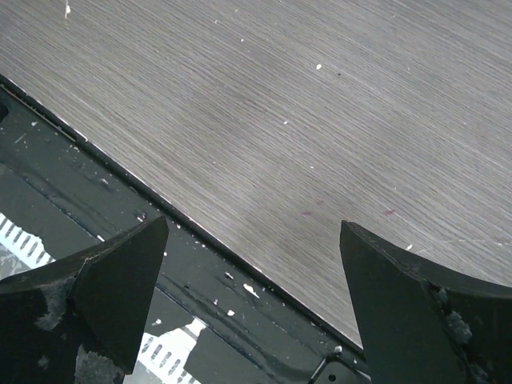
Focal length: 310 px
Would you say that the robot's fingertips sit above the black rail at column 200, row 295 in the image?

yes

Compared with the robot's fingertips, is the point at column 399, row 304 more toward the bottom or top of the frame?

bottom

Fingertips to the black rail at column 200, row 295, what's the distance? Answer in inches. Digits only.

6.8

